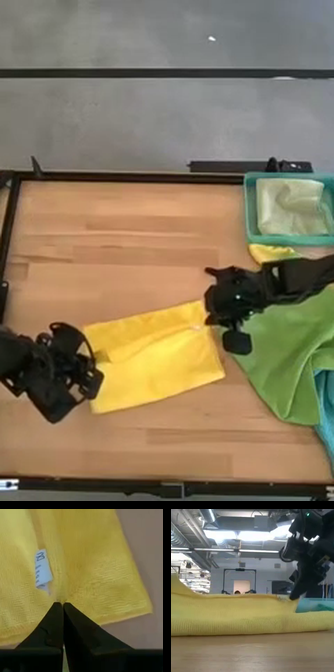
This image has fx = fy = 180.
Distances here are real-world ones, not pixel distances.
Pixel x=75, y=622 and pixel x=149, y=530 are 13.2 centimeters apart.
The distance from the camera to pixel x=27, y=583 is 15.1 centimeters.
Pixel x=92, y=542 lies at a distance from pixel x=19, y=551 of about 6.6 centimeters.
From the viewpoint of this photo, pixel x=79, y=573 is 15.8 centimeters away.
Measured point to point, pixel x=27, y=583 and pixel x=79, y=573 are 4.5 centimeters apart.
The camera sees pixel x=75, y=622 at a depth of 8.2 centimeters.
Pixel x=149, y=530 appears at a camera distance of 17.6 centimeters.
